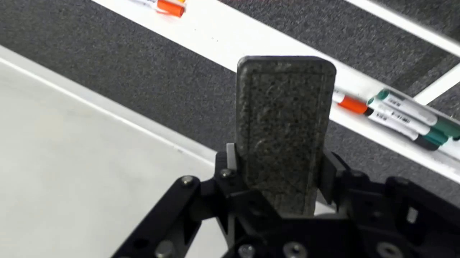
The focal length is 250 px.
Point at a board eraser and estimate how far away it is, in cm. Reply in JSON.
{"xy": [285, 83], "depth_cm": 13.3}
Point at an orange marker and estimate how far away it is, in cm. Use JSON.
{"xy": [347, 102], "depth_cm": 41.8}
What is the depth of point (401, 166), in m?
1.516
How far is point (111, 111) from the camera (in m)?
0.284
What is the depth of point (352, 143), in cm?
151.6
